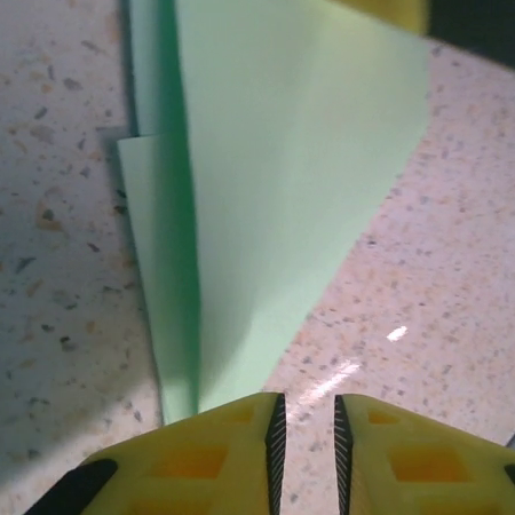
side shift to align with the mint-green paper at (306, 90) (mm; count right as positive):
-2
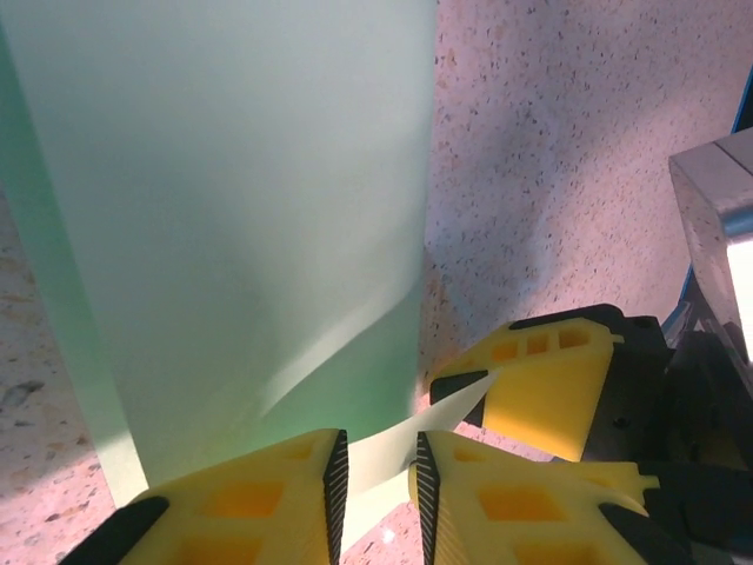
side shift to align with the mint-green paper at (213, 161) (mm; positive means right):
-33
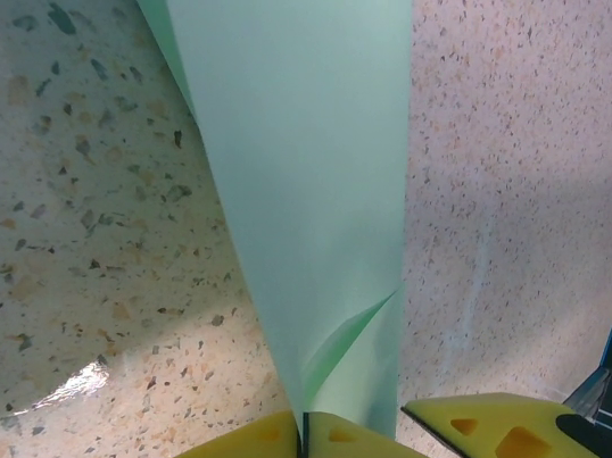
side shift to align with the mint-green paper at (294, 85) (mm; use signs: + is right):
-3
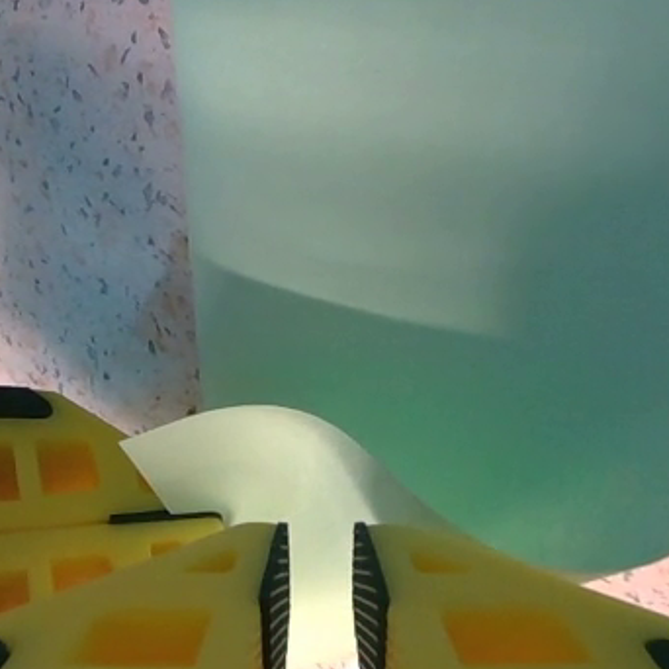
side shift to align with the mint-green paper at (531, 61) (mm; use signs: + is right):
27
